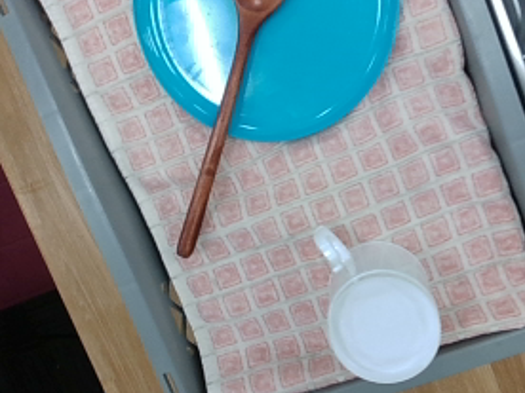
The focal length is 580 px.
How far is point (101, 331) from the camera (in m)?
0.54
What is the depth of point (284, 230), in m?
0.41
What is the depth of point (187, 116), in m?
0.42
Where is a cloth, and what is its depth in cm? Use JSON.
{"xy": [406, 173], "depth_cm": 39.9}
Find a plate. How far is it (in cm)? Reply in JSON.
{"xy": [322, 52], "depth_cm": 38.9}
